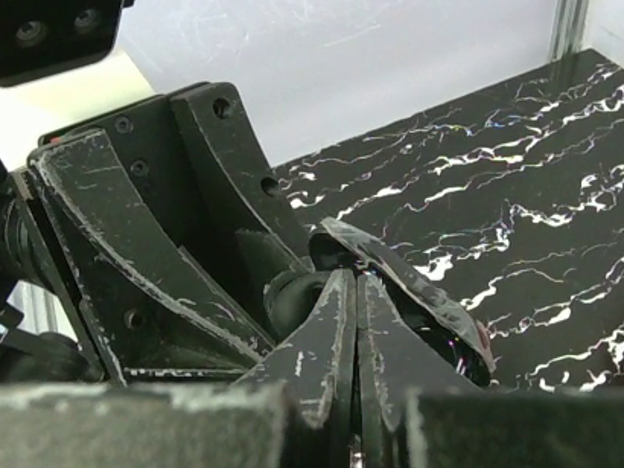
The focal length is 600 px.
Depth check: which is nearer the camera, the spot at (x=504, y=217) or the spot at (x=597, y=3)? The spot at (x=504, y=217).
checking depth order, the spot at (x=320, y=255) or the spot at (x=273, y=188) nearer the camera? The spot at (x=320, y=255).
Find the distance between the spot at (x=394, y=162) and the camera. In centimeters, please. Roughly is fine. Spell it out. Seventy-three centimetres.
